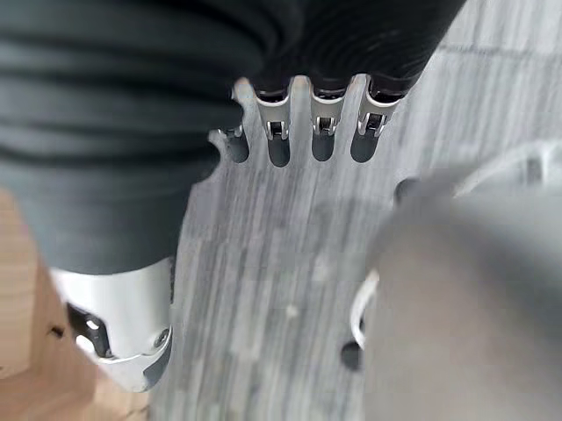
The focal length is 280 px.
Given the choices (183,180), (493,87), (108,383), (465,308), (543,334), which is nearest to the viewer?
(183,180)

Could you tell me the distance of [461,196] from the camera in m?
0.184

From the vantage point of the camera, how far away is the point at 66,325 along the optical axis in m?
0.765

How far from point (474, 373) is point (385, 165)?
1.762 feet

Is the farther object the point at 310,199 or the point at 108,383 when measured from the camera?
the point at 108,383

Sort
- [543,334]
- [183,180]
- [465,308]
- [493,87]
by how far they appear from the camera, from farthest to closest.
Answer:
[493,87] → [465,308] → [543,334] → [183,180]

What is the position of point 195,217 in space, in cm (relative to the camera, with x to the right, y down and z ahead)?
(-18.9, -1.9, 73.0)

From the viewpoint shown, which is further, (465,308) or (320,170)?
(320,170)

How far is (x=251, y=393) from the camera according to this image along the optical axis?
69.4cm

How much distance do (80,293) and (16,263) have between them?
2.828 feet

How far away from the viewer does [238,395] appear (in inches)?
27.73

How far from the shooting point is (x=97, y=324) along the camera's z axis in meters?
0.065

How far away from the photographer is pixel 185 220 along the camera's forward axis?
0.738m

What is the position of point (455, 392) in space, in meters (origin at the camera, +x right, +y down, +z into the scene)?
(0.084, 0.075, 0.121)

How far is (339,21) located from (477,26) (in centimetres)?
70.6

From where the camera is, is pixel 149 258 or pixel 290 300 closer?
pixel 149 258

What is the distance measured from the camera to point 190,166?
0.060 m

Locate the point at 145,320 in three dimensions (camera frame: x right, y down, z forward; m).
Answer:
(-0.031, 0.025, 0.070)

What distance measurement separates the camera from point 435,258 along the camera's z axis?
15.5cm

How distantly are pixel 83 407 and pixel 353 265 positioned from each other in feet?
2.445

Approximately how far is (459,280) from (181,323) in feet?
2.398

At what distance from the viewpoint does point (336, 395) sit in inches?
24.95

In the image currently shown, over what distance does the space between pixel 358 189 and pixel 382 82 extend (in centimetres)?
53.5
